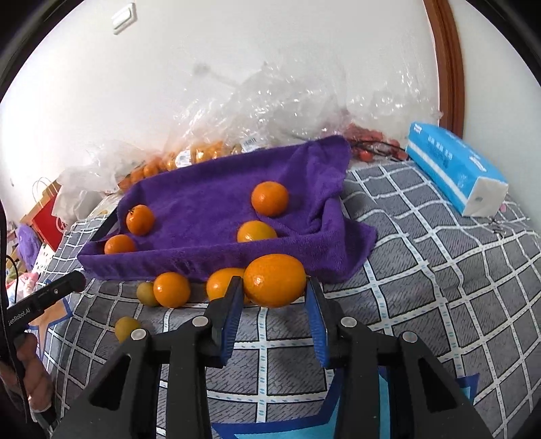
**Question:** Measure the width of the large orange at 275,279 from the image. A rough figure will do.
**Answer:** 3 centimetres

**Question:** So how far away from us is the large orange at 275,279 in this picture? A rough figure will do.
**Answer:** 11 centimetres

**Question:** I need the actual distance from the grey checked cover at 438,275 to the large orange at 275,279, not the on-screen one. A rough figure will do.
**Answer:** 13 centimetres

